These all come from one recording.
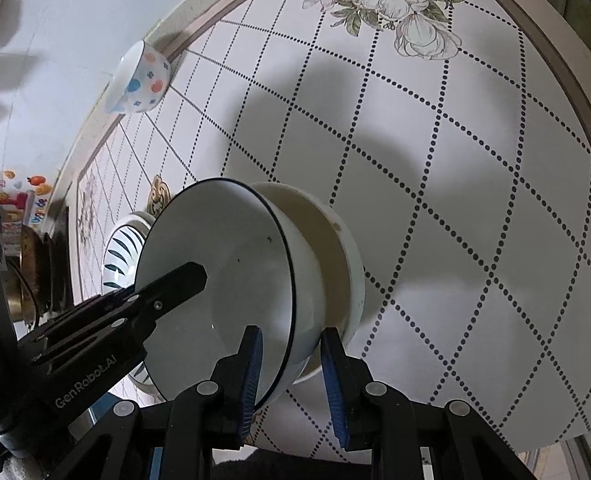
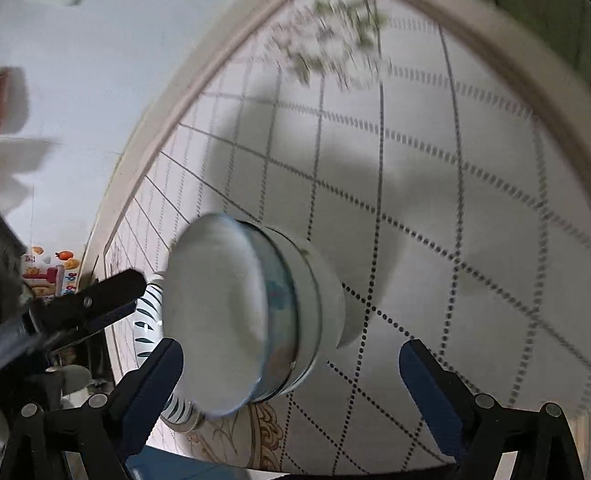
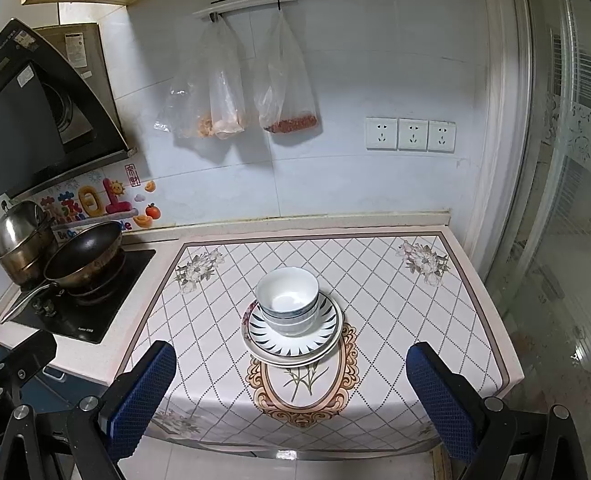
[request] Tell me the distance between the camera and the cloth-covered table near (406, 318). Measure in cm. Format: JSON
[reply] {"value_cm": 55.7}
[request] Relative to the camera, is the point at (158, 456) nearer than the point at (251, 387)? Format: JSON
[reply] {"value": false}
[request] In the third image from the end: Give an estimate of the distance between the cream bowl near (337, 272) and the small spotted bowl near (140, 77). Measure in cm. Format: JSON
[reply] {"value_cm": 33.4}
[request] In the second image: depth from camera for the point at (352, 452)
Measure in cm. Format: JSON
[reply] {"value_cm": 17.1}
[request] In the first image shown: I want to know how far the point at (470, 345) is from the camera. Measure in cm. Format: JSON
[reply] {"value_cm": 13.5}
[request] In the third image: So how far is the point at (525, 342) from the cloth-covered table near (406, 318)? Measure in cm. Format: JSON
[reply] {"value_cm": 38.7}
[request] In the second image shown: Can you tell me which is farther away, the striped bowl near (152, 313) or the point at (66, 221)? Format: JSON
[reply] {"value": "point at (66, 221)"}
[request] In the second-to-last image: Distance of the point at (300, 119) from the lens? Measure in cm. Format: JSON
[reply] {"value_cm": 24.0}
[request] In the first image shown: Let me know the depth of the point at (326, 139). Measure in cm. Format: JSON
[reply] {"value_cm": 19.3}
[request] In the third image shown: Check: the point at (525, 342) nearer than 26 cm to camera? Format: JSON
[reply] {"value": false}
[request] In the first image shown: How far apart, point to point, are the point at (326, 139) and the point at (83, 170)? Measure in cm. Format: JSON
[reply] {"value_cm": 63.4}
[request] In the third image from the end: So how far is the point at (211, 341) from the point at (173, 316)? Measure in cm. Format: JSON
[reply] {"value_cm": 3.0}
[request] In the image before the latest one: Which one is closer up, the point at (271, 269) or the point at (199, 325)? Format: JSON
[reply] {"value": "point at (271, 269)"}
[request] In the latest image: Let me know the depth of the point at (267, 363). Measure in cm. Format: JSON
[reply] {"value_cm": 47.2}
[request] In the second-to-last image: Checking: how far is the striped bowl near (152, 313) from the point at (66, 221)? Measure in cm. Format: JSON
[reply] {"value_cm": 46.1}
